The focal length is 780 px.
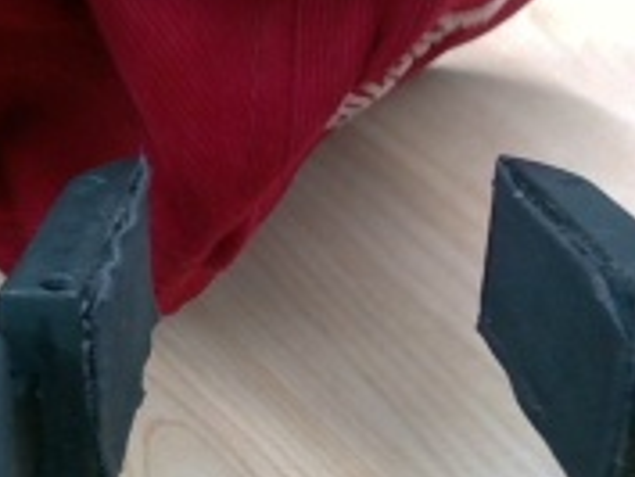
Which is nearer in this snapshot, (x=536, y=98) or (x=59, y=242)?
(x=59, y=242)

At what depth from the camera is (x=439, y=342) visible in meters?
0.235

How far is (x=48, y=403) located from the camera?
0.239 feet

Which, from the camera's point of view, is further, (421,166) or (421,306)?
(421,166)

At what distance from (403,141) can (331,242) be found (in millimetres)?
57

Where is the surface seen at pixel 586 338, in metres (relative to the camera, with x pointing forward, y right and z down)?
(0.083, 0.027, 0.010)

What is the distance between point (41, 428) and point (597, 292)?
0.055 meters

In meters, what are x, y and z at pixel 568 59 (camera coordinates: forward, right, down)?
(0.324, 0.103, -0.074)

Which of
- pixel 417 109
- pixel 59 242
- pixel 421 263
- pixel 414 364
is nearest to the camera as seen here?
pixel 59 242

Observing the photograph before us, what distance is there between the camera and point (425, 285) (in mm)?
249

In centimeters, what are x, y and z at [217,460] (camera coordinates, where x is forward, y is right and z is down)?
(21.3, -2.7, 5.9)

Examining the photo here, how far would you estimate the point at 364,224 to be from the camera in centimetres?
26.8

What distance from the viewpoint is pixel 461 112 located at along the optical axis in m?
0.306

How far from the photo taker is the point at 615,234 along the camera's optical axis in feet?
0.281

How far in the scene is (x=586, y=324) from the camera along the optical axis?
8.3cm

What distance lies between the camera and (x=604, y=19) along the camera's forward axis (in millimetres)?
342

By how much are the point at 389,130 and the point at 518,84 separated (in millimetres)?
59

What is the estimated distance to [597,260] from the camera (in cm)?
8.3

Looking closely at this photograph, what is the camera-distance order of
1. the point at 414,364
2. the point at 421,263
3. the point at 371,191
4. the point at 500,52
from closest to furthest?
the point at 414,364 → the point at 421,263 → the point at 371,191 → the point at 500,52

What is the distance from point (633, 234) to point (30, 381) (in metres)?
0.063

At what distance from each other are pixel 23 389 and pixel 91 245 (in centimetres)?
1.7

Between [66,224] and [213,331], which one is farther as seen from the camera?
[213,331]

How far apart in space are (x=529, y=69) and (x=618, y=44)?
0.138 ft
